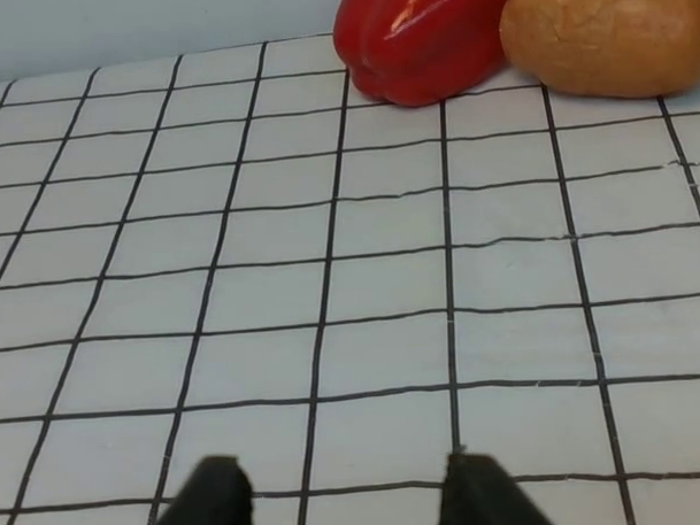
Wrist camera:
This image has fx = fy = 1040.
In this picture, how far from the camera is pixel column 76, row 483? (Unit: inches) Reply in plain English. Pixel column 76, row 483 appears at a camera distance of 12.9 in.
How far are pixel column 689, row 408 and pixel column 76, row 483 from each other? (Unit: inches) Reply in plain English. Pixel column 689, row 408 and pixel column 76, row 483 are 7.5 in apart.
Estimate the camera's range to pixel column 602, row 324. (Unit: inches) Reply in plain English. The depth at pixel column 602, row 324 is 13.7 in.
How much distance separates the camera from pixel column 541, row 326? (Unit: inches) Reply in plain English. The camera is separated from pixel column 541, row 326 by 13.9 in.
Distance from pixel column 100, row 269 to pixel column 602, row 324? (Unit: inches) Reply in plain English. The straight-line distance between pixel column 602, row 324 and pixel column 100, row 269 is 7.8 in.
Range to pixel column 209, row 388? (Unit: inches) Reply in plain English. Pixel column 209, row 388 is at a depth of 13.9 in.
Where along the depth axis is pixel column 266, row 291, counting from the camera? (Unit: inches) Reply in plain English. The camera's distance to pixel column 266, row 291 comes out to 15.4 in.
